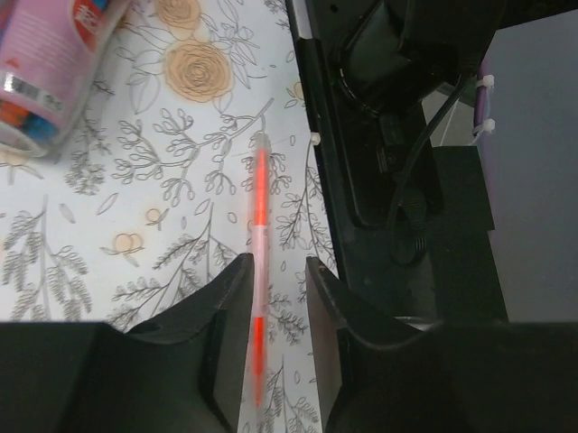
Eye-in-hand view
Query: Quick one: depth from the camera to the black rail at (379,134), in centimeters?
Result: 23.2 cm
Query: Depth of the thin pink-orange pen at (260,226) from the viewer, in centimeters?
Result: 19.2 cm
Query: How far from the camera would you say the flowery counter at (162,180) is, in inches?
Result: 7.4 in
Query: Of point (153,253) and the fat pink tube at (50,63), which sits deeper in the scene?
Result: point (153,253)
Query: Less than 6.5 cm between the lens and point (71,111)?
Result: no
